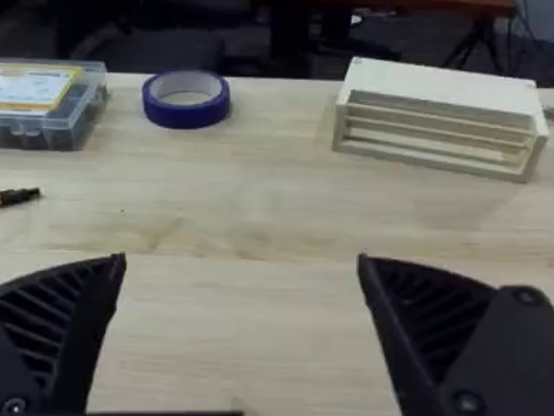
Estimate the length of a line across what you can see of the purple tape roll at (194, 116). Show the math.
Actual span ≈ 9.2 cm
Opposite edges: (143, 100), (230, 100)
Apparent span = 230 - 143 = 87 px
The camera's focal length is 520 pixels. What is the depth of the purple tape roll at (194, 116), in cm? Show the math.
Distance = focal length * actual span / apparent span = 520 * 9.2 / 87 = 55.0 cm
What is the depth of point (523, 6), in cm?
304.2
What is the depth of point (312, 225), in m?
0.436
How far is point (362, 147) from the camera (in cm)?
51.3
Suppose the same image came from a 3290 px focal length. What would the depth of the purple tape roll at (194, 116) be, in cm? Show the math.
Distance = focal length * actual span / apparent span = 3290 * 9.2 / 87 = 347.9 cm
